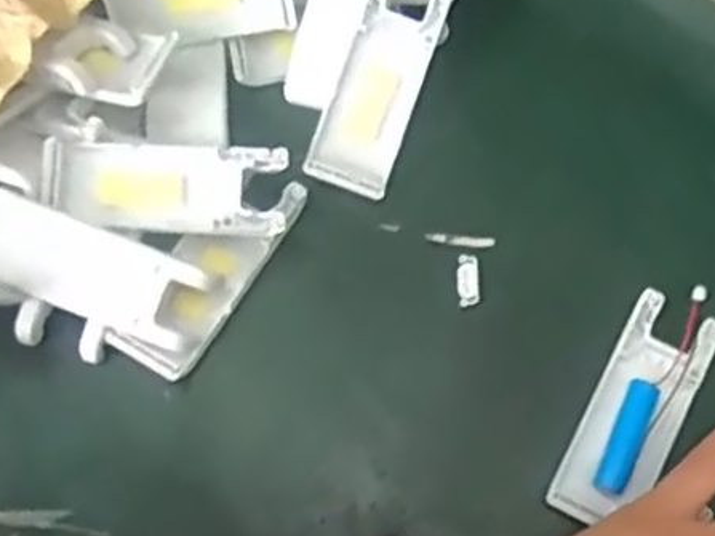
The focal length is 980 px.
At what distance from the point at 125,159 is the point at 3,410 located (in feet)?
0.408

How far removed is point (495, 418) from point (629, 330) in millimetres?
72

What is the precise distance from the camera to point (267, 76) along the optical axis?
0.490 meters

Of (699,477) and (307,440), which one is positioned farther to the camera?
(307,440)

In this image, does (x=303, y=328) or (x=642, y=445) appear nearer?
(x=642, y=445)

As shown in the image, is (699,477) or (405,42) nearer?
(699,477)

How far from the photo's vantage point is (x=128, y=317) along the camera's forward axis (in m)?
0.437

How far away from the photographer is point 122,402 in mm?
444

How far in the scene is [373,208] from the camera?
463 millimetres

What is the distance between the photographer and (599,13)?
0.476 meters

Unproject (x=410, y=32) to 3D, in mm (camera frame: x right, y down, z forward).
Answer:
(26, -113, 470)

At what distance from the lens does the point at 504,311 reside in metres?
0.441

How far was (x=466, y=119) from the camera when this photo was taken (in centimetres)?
46.6

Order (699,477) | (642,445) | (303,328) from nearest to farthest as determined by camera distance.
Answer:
(699,477), (642,445), (303,328)

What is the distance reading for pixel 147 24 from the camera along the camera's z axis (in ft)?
1.559

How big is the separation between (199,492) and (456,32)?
9.65 inches

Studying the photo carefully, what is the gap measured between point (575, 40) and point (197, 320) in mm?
224

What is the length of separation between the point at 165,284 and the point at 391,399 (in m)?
0.111

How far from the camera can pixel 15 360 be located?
0.452 meters

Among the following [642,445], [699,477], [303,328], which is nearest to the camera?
[699,477]

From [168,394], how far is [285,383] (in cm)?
5.1

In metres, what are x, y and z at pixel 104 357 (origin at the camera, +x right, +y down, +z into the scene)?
(-0.113, 0.040, 0.450)

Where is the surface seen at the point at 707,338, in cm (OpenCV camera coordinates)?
(15.5, 3.1, 42.0)
